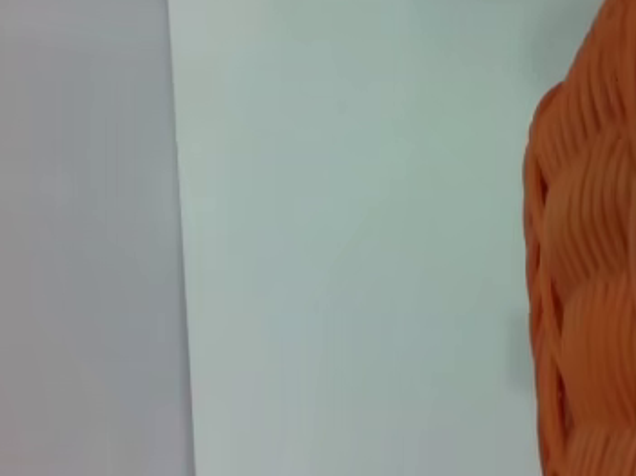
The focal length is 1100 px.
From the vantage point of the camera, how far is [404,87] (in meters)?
0.43

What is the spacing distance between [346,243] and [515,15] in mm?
120

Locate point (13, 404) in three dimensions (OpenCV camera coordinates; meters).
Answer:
(-0.114, 0.062, 0.428)

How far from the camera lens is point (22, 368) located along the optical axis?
431 mm

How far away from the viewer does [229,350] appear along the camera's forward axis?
1.655ft

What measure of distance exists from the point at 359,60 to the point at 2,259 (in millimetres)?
157

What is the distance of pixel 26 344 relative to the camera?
1.417 feet

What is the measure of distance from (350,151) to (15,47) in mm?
136

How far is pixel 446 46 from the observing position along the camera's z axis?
0.42 m

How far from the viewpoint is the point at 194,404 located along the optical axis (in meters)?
0.52

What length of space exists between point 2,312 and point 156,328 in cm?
8.5

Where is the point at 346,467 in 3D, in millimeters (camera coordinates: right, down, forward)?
(12, 97, 475)

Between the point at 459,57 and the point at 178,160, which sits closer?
the point at 459,57

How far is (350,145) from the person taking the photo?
45.1 centimetres

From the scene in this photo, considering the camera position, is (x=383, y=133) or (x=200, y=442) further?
(x=200, y=442)

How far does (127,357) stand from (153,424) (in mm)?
35

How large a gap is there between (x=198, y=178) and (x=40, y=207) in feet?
0.28

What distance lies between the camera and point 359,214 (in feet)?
1.49

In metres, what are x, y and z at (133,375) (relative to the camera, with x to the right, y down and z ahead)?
(-0.078, 0.058, 0.480)

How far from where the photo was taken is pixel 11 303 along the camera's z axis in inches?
16.75
